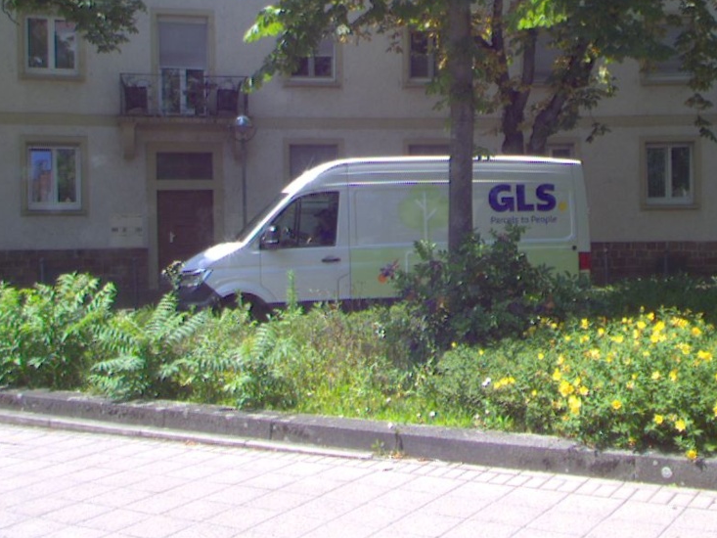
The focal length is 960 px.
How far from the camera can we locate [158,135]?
914 inches

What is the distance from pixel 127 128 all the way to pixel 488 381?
1767 centimetres

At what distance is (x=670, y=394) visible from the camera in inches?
211

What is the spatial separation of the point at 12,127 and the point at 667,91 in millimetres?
15893

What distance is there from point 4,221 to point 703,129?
621 inches

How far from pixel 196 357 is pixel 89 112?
1655cm

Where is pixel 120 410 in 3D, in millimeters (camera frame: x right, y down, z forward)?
(-1805, 1033, 7344)

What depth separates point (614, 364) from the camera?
5.61m

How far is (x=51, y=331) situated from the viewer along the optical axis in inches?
336

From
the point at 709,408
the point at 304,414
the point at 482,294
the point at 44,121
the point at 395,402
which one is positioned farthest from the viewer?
the point at 44,121

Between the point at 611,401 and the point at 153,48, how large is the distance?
19.7 m

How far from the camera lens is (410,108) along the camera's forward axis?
24.1m

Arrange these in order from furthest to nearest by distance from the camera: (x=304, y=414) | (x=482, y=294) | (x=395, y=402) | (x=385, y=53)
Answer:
1. (x=385, y=53)
2. (x=482, y=294)
3. (x=395, y=402)
4. (x=304, y=414)

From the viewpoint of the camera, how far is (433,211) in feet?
42.8

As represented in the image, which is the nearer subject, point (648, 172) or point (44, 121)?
point (44, 121)

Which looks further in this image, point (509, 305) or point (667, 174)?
point (667, 174)

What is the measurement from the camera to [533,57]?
2018cm

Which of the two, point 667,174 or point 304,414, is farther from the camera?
point 667,174

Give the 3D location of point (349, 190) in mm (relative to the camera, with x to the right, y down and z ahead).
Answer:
(-110, -1023, 12969)

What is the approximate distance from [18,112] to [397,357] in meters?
17.3

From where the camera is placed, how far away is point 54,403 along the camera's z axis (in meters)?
7.80

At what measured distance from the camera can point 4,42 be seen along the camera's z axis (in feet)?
72.6

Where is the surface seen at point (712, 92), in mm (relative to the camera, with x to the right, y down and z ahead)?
(8852, -4238, 23777)
